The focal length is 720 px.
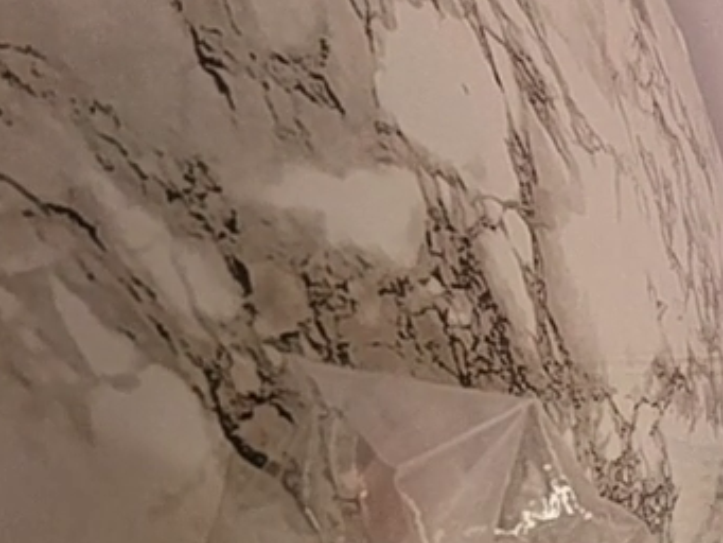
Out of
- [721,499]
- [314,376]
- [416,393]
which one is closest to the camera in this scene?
[314,376]

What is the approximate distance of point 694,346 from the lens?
0.346 meters

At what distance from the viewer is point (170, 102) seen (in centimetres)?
8.6

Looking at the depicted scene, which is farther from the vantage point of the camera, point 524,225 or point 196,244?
point 524,225

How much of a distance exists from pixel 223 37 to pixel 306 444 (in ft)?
0.194

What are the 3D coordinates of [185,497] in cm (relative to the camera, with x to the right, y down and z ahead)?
(-2.2, 2.8, 8.3)

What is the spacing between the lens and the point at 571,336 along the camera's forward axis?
0.629 feet

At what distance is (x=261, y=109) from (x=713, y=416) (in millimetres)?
387

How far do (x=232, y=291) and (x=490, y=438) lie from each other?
7.9 cm

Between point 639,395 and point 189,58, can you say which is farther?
point 639,395

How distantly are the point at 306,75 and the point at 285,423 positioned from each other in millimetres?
53

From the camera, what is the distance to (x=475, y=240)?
0.490 feet

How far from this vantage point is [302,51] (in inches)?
4.26

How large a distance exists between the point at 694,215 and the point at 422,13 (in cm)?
29.0

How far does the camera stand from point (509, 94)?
0.561ft

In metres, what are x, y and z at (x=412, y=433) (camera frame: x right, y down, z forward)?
(0.009, 0.029, 0.125)

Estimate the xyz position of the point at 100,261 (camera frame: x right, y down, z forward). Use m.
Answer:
(-0.029, -0.001, 0.077)

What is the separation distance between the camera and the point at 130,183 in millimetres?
81

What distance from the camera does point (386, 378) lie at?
0.120 metres

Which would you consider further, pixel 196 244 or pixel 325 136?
pixel 325 136

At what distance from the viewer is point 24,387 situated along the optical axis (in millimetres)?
68

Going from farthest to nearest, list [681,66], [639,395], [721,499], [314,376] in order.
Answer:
[721,499], [681,66], [639,395], [314,376]

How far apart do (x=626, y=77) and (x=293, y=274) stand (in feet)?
0.724
